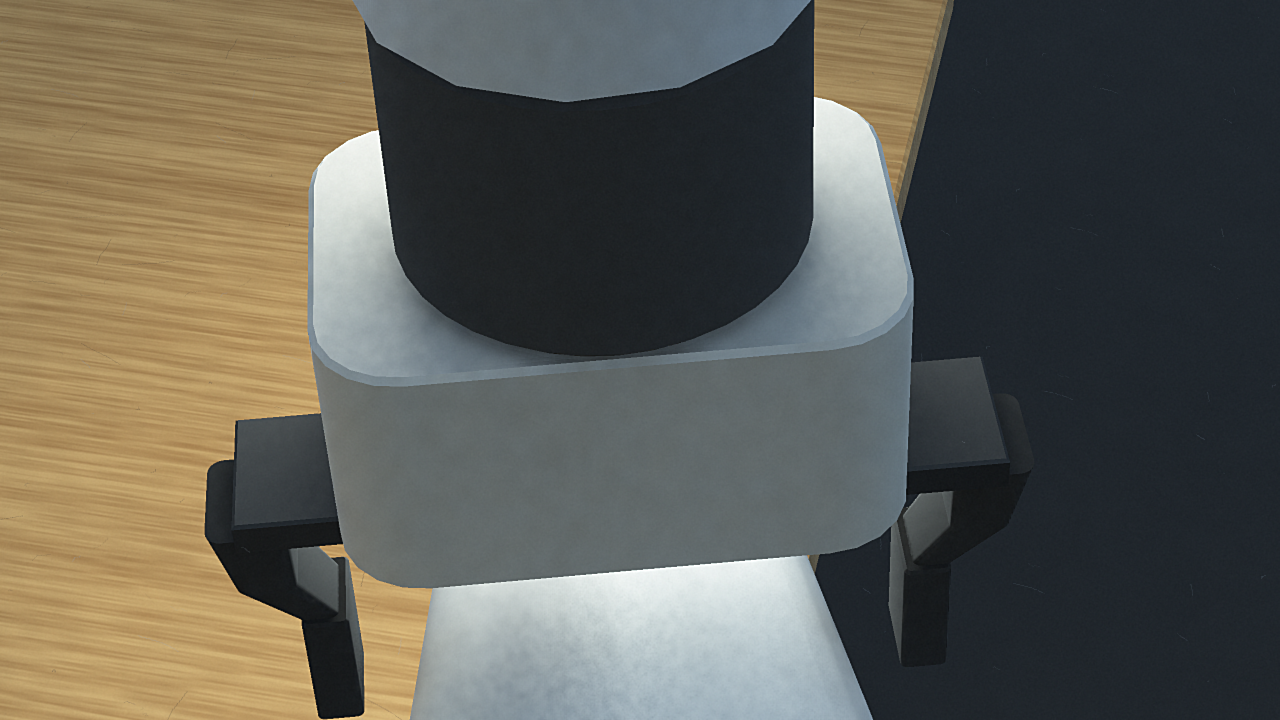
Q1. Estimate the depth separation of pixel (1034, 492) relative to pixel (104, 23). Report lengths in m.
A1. 1.00

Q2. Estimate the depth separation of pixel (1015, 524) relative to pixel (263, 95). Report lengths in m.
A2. 1.01

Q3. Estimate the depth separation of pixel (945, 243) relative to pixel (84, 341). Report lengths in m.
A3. 1.46

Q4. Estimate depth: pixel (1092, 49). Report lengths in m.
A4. 2.83

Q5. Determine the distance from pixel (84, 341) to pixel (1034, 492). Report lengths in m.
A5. 1.31

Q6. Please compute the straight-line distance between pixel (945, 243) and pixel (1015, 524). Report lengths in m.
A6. 0.39

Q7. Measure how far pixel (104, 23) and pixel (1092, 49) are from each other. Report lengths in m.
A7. 1.71

